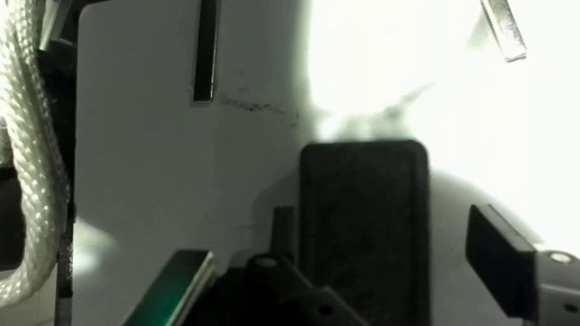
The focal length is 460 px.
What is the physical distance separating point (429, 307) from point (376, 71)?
10.7 centimetres

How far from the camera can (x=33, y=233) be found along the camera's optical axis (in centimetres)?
25.9

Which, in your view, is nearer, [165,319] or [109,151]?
[165,319]

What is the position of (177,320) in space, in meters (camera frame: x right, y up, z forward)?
(-0.024, -0.033, 0.097)

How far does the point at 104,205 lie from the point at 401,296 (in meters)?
0.148

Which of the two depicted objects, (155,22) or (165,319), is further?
(155,22)

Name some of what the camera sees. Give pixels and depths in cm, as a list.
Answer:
- metal strip (206, 45): 23.8 cm
- white panel (154, 145): 23.1 cm

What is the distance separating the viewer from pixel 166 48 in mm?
244

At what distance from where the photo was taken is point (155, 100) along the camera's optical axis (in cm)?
23.8

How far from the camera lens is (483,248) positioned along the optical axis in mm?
150

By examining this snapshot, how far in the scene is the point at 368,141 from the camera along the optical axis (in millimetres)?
206

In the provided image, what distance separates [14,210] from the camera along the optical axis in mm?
304

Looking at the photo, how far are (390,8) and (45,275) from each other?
0.239m

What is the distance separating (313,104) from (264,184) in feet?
0.144

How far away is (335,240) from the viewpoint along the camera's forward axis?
19.2 centimetres

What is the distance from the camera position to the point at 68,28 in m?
0.275

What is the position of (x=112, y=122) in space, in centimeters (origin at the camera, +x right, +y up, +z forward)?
(-9.0, 2.1, 24.0)

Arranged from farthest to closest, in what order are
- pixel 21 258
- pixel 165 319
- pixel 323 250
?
pixel 21 258 → pixel 323 250 → pixel 165 319
